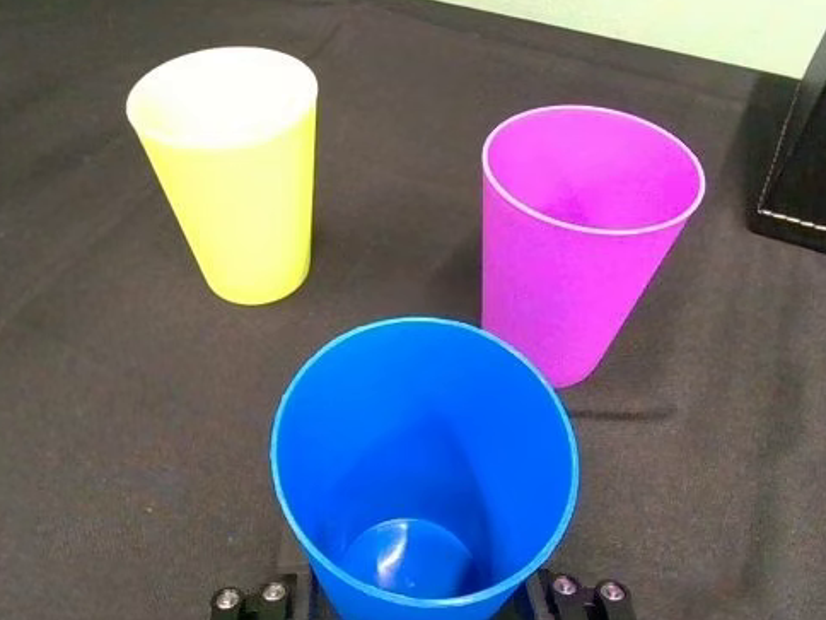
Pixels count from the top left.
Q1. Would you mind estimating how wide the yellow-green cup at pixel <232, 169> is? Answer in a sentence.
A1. To fit around the yellow-green cup at pixel <232, 169>, the fingers should spread 0.057 meters.

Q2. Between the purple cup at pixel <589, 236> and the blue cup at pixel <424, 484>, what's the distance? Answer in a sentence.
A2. The segment joining the purple cup at pixel <589, 236> and the blue cup at pixel <424, 484> has a length of 0.080 meters.

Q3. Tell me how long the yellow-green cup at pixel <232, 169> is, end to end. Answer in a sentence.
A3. The maximum extent of the yellow-green cup at pixel <232, 169> is roughly 0.093 meters.

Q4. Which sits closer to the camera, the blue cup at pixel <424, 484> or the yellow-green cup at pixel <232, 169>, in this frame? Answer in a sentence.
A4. Of the blue cup at pixel <424, 484> and the yellow-green cup at pixel <232, 169>, the shallower in depth is the blue cup.

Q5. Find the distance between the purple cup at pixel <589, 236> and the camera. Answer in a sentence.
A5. The purple cup at pixel <589, 236> is at a depth of 0.176 meters.

